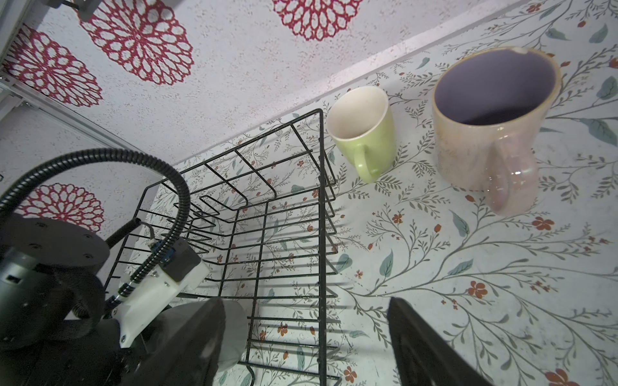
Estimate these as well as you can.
In the camera image, which way does the gripper travel when it goes straight from the pink mug over to the yellow-green cup: left or right?
left
If the pink mug were turned to face the yellow-green cup, would it be facing to the right or left in the photo?
left
